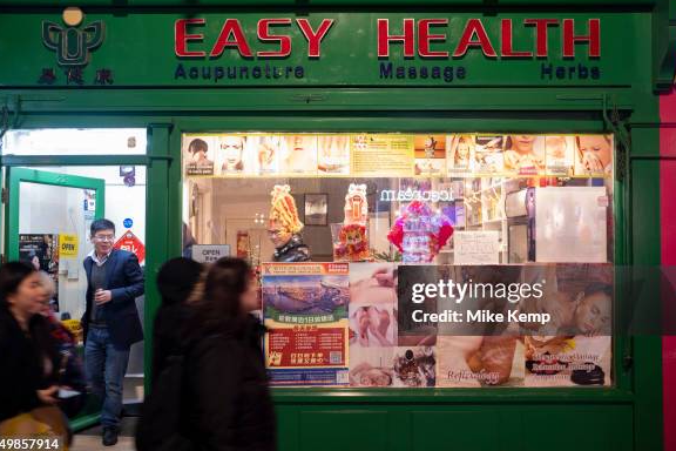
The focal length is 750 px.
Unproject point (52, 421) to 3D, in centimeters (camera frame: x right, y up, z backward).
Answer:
(-155, -106, -407)

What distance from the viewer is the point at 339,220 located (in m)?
6.59

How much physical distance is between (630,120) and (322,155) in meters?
2.70

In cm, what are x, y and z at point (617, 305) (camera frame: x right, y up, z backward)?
(243, -70, -651)

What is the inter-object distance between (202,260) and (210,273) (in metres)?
3.19

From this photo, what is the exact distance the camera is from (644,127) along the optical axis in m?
6.50

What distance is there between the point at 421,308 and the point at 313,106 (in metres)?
1.99

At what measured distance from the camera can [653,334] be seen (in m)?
6.44

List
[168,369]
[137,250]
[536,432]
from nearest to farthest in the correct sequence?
[168,369]
[536,432]
[137,250]

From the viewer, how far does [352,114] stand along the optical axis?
21.5ft

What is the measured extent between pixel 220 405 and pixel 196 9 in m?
4.43

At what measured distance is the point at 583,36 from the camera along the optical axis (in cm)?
657

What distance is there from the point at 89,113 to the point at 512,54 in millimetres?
3735

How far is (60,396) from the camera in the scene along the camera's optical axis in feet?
13.9

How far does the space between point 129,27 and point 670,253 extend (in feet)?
16.7

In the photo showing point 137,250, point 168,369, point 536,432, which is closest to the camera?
point 168,369

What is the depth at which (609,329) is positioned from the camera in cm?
654

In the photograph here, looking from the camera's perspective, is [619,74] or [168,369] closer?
[168,369]

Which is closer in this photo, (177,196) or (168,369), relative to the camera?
(168,369)

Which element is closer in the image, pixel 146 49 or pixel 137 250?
pixel 146 49

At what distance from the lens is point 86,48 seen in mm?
6551

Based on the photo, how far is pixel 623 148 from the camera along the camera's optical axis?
21.4 ft

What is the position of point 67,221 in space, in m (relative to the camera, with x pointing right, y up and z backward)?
(-2.97, 0.05, -8.20)
